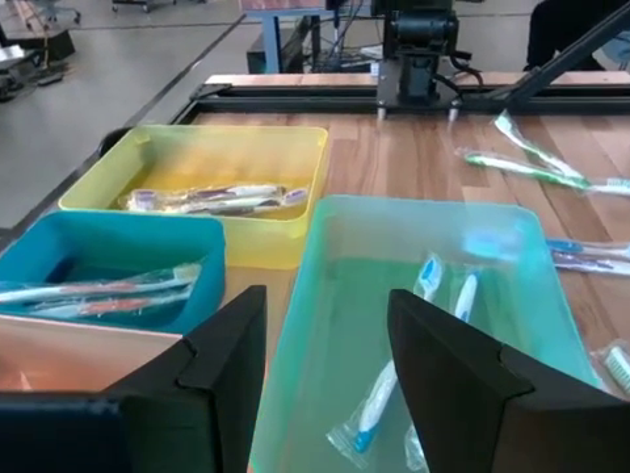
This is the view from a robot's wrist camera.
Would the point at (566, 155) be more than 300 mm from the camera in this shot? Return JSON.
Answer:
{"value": true}
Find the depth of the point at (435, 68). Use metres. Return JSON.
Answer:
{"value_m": 0.658}
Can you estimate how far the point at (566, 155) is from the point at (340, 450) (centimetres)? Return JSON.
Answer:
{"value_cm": 49.9}
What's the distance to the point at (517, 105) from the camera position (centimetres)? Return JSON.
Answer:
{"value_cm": 67.8}
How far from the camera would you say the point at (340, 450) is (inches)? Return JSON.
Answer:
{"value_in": 11.4}
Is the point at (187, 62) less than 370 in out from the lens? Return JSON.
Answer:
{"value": true}
